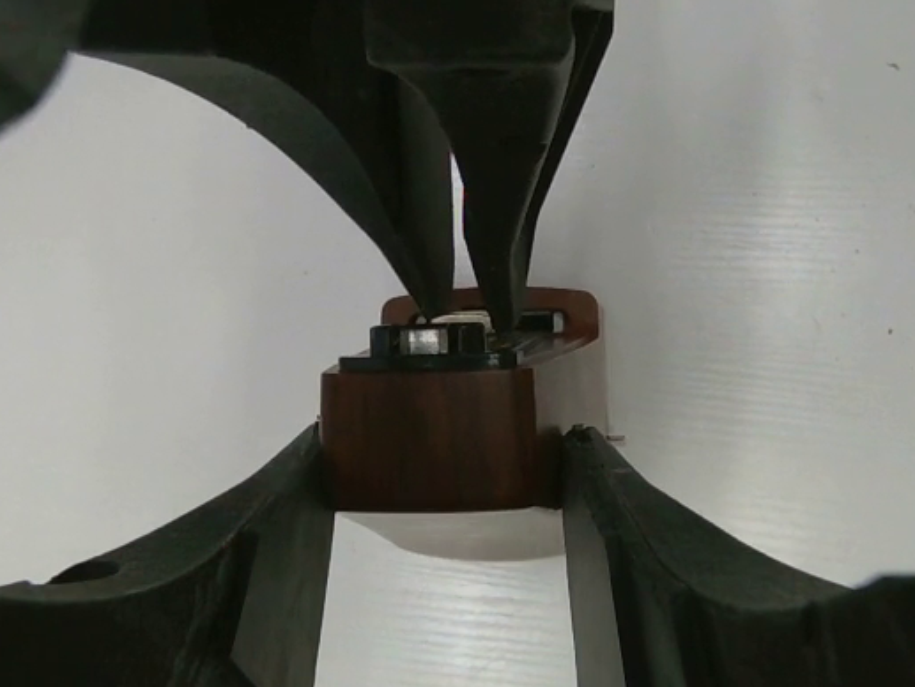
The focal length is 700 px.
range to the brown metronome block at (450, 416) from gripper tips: 1.3 in
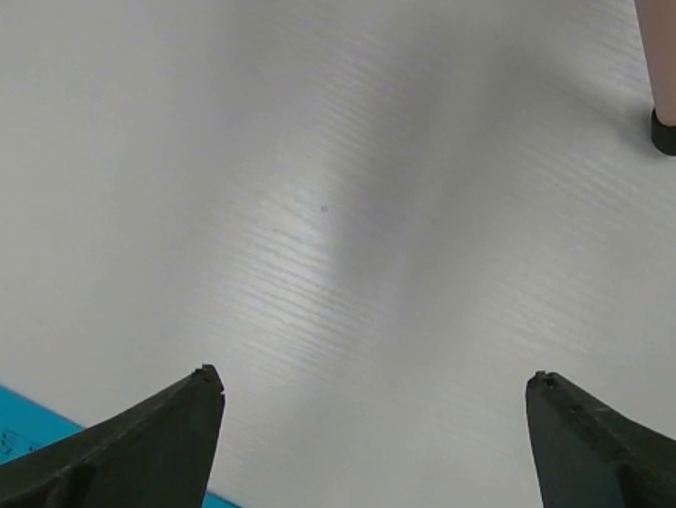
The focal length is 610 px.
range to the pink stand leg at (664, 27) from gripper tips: 5.9 in
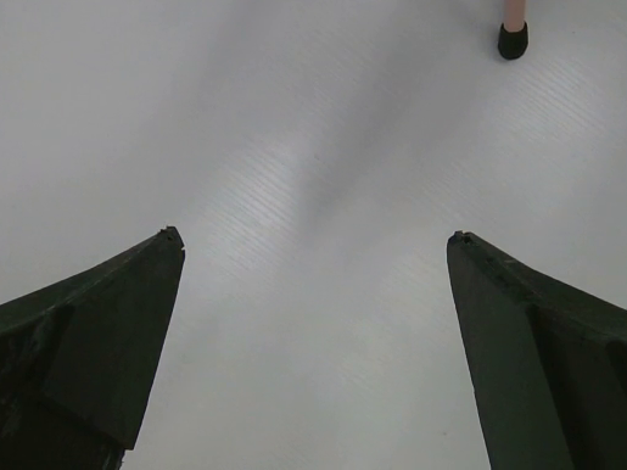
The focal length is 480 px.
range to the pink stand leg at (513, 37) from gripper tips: 9.7 in
